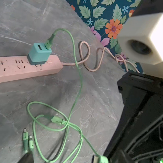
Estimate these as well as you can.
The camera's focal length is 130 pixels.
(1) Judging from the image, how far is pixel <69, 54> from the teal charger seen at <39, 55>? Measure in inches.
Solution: My estimate is 7.4 in.
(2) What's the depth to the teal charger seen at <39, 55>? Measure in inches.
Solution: Close to 11.5 in.
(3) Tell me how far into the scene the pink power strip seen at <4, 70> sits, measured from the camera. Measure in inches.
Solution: 10.5 in or so.
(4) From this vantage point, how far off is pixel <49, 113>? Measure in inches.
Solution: 12.2 in, roughly.
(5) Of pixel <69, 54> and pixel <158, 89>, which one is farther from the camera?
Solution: Pixel <69, 54>, by depth.
